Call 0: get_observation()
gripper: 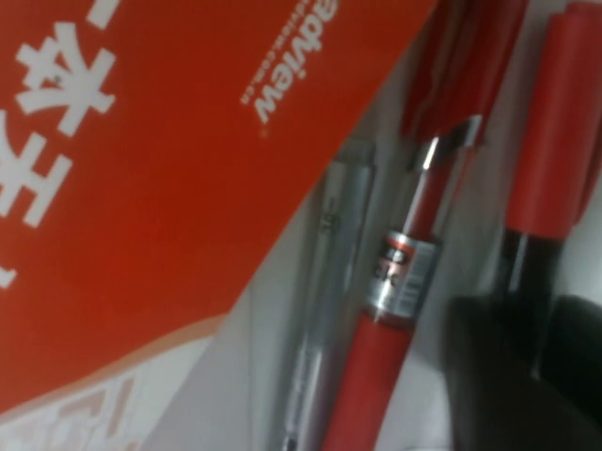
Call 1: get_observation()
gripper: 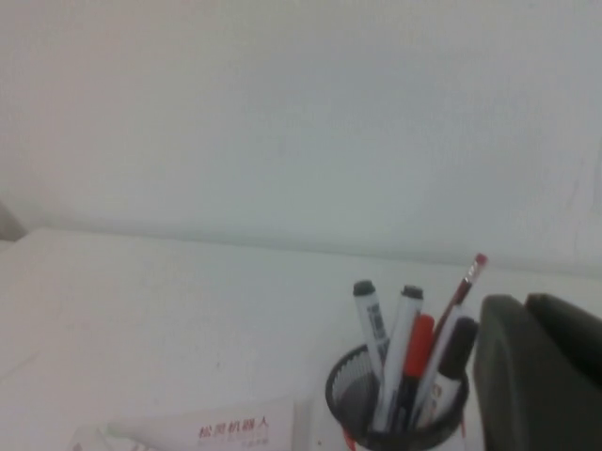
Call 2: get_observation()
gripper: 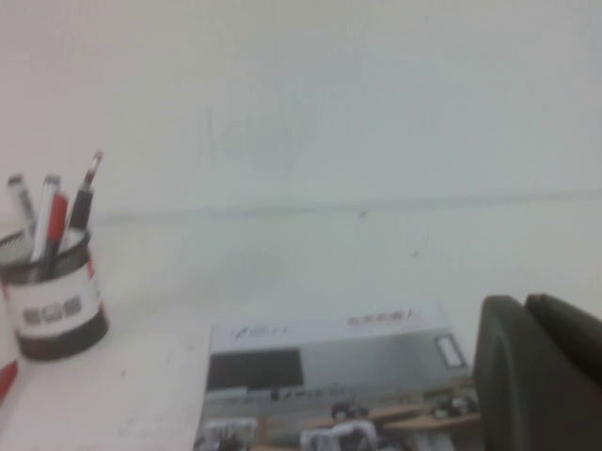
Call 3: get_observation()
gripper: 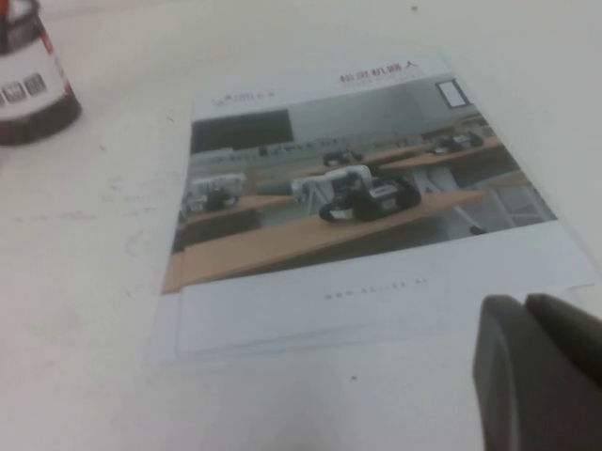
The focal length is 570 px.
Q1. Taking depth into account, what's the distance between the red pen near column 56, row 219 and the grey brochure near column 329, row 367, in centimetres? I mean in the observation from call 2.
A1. 29.0 centimeters

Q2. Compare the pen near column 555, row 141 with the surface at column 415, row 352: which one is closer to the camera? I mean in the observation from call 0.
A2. The pen near column 555, row 141

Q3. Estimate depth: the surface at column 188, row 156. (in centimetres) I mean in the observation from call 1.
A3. 65.0 centimeters

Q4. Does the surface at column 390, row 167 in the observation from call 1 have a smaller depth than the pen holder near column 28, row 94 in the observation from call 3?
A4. Nope

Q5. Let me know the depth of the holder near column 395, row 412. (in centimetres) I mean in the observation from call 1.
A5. 35.3 centimeters

